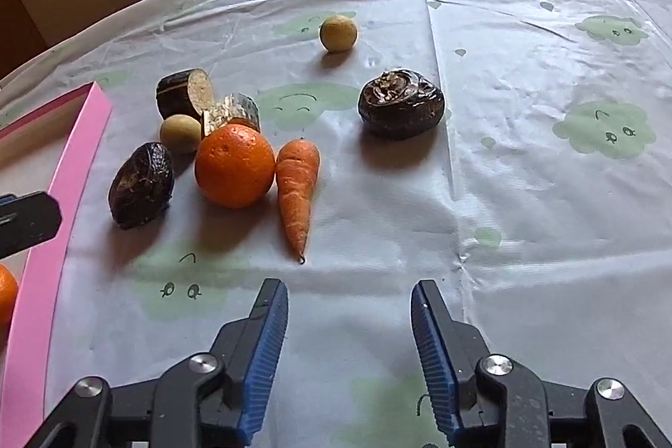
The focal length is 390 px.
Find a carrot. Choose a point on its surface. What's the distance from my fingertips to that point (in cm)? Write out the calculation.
Where the fingertips would meet: pixel (350, 294), depth ≈ 12.9 cm
Carrot: pixel (297, 192), depth ≈ 17.1 cm
Forward = object depth − fingertip depth = 17.1 − 12.9 = 4.2 cm
Right of the fingertips ≈ -2.3 cm
Down from the fingertips ≈ -3.4 cm
Distance = √(forward² + right² + down²) = √(4.2² + (-2.3)² + (-3.4)²) = 5.9 cm
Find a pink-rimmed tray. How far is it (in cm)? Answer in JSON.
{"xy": [59, 189], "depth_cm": 19.4}
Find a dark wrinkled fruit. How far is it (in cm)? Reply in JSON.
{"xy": [141, 176], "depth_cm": 18.0}
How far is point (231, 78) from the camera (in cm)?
26.6
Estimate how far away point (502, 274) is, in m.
0.141
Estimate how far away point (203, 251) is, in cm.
17.5
